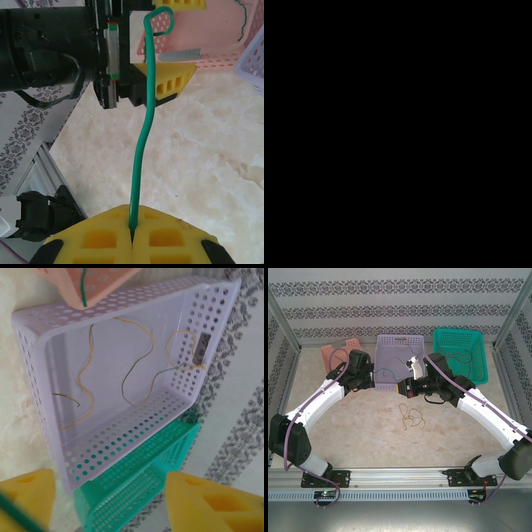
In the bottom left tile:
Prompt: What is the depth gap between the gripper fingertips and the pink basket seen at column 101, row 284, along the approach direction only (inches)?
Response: Approx. 5 inches.

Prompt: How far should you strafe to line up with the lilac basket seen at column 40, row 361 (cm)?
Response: Something like 5 centimetres to the left.

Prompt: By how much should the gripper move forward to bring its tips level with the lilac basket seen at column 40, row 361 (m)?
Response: About 0.09 metres, forward only.

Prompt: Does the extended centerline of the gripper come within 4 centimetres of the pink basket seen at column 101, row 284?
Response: no

